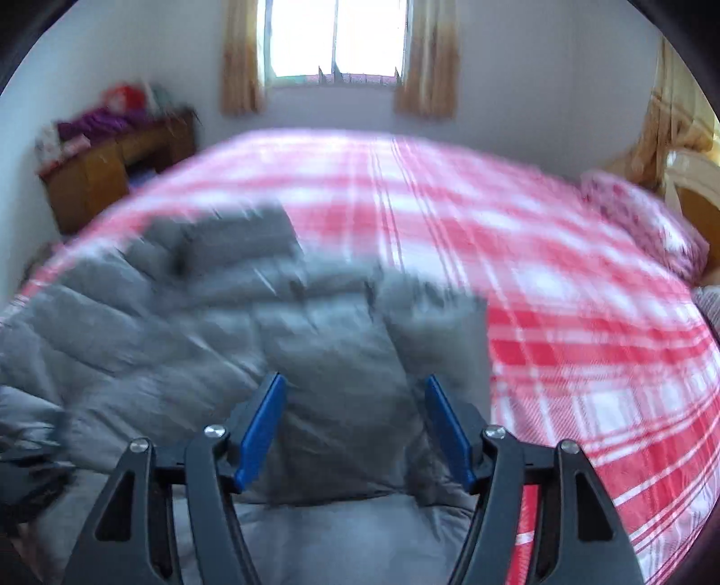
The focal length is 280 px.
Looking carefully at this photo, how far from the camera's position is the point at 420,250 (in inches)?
11.92

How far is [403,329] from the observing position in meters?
0.151

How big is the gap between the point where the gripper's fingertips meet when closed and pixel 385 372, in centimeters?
1.8

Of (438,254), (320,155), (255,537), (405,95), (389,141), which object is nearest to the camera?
(255,537)

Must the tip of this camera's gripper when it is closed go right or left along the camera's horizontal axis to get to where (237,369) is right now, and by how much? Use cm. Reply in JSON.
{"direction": "left", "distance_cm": 6.6}

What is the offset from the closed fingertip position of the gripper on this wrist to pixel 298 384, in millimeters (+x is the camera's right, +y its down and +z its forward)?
(-28, 2, 8)

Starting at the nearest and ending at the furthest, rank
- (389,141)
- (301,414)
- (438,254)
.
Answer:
(301,414)
(438,254)
(389,141)

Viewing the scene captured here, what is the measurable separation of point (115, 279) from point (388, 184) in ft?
1.524

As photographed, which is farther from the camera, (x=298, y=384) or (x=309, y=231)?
(x=309, y=231)

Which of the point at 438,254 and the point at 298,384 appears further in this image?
the point at 438,254

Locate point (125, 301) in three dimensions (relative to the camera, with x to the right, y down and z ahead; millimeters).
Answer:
(-198, -7, 186)

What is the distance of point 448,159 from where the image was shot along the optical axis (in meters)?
0.780

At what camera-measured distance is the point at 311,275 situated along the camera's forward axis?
20.9cm

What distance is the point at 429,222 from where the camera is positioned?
0.363 m

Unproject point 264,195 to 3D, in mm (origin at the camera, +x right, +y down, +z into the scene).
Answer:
(-143, -191, 421)

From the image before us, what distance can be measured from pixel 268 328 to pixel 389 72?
1984 millimetres

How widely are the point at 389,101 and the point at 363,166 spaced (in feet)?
4.390

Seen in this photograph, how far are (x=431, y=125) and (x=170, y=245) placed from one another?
6.043 ft

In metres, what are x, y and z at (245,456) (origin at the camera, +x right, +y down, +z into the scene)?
(-0.029, 0.041, 0.066)

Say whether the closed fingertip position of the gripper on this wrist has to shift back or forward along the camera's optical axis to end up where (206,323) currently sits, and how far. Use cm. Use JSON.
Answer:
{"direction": "forward", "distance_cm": 4.7}

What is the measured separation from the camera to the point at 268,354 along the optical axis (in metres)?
0.156

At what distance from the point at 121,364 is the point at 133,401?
45 mm

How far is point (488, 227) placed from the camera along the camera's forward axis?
0.378m

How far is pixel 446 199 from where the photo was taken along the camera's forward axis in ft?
1.478

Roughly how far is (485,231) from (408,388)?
1.084 ft

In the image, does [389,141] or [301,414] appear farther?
[389,141]

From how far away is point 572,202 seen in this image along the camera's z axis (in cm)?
65.3
